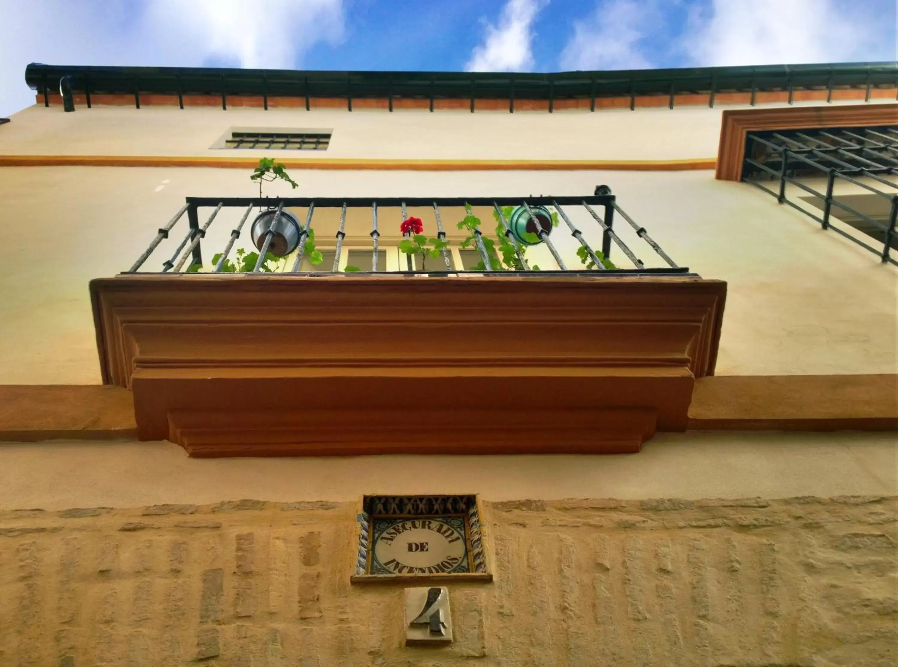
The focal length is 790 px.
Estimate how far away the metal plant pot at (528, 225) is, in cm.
444.1
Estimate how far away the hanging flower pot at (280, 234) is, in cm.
432.0
